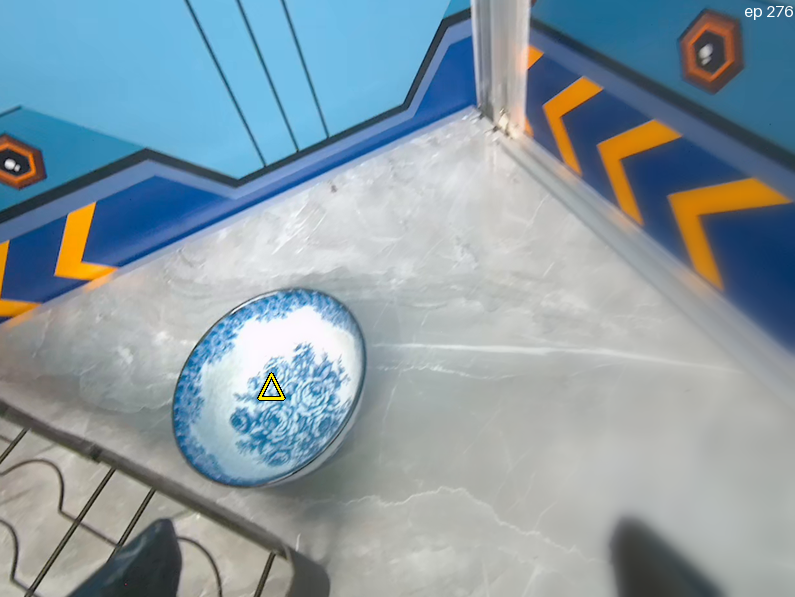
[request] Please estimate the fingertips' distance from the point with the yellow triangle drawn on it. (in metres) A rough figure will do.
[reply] About 0.23 m.
